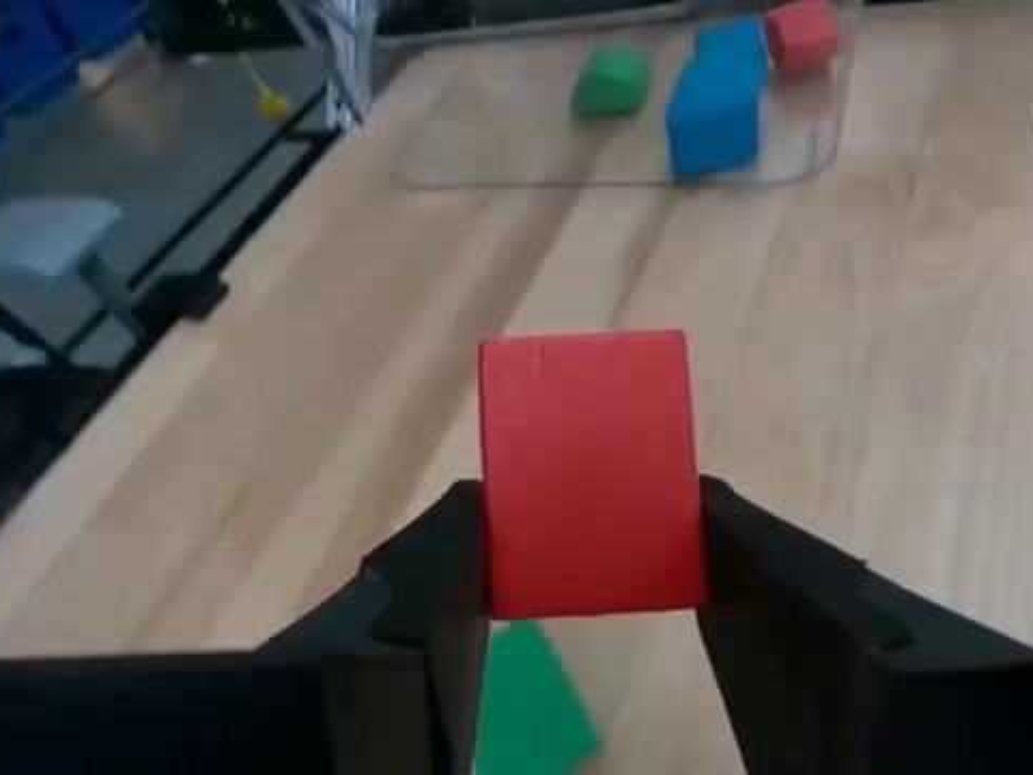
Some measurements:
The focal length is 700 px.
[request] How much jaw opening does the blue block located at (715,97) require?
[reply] Somewhere near 0.039m.
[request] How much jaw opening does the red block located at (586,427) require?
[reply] Somewhere near 0.029m.
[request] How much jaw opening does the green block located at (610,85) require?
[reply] Somewhere near 0.037m.
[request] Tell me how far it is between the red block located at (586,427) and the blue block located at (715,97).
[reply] Around 0.251m.
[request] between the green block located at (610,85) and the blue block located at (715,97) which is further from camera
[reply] The green block lies farther out.
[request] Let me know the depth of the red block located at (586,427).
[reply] 0.097m or so.
